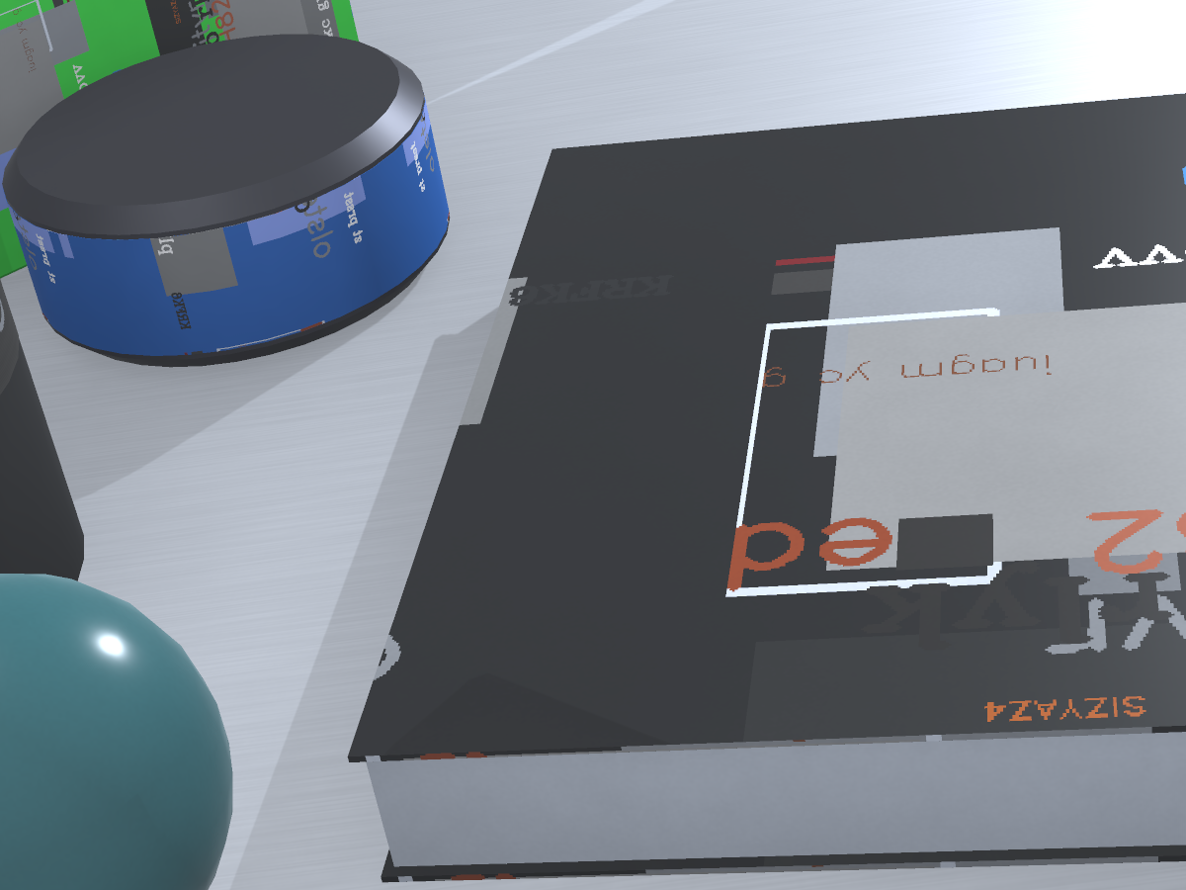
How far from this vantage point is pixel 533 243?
1.429 ft

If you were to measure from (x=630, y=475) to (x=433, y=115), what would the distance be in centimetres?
20.3

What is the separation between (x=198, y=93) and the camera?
48.8cm

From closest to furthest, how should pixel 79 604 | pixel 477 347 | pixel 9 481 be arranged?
pixel 79 604 → pixel 9 481 → pixel 477 347

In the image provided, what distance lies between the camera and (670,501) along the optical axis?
1.173 feet

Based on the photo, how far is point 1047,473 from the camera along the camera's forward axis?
34.8 centimetres

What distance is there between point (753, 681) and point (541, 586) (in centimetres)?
4.0

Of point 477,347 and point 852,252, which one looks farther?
point 477,347

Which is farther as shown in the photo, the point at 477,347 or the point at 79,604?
the point at 477,347

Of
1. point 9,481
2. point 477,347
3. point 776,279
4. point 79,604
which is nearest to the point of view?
point 79,604

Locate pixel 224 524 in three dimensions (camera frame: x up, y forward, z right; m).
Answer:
(-0.014, 0.414, -0.063)

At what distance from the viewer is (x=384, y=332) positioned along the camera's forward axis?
0.464m

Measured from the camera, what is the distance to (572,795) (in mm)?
320

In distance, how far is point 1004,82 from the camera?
20.22 inches

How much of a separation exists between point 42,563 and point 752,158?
0.495 feet

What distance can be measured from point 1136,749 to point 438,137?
27.7 cm

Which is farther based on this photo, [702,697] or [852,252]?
[852,252]

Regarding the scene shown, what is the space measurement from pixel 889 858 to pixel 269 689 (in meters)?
0.106

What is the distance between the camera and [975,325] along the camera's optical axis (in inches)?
15.20

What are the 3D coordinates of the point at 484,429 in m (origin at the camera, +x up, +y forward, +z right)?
(0.002, 0.383, -0.017)

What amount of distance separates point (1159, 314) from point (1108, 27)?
0.167 m

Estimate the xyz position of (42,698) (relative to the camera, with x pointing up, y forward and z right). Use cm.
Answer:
(-3.1, 29.1, -6.6)

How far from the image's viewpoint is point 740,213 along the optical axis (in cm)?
43.3
